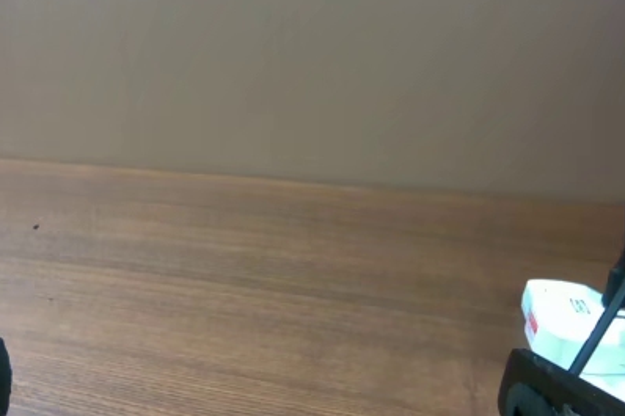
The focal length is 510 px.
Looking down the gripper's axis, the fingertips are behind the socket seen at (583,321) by seventeen centimetres.
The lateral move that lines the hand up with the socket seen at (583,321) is twenty centimetres right.
